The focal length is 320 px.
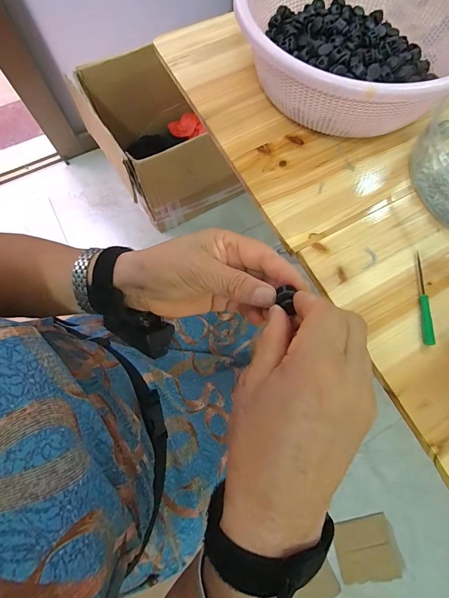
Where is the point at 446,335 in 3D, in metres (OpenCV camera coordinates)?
(0.214, 0.033, 0.303)

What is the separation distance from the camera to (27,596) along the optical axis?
0.18 metres

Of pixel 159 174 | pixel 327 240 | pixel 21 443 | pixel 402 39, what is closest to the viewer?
pixel 21 443

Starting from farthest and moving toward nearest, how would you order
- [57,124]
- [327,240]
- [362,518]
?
1. [57,124]
2. [362,518]
3. [327,240]

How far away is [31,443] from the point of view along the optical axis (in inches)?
8.37

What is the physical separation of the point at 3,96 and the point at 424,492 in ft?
7.63

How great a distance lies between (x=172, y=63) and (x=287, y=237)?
1.006 ft

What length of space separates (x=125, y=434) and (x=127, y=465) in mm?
27

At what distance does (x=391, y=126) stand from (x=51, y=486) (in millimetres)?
455

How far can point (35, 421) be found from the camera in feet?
0.72

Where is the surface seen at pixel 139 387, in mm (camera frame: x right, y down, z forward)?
(-97, 99, 383)

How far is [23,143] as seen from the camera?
52.70 inches

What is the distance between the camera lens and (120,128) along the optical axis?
3.814 feet

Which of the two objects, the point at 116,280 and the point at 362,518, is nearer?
the point at 116,280

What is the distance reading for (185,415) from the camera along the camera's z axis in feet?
1.48

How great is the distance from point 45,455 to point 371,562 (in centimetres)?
108.2

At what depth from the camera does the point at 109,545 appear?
0.24m

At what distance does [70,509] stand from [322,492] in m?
0.16

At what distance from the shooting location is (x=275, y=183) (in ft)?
1.18

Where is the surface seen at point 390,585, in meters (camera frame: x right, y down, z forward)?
(0.485, 0.823, 0.979)

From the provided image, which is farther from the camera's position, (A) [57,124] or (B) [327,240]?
(A) [57,124]

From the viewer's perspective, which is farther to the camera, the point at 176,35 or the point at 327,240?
the point at 176,35

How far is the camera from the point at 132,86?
1.08 metres
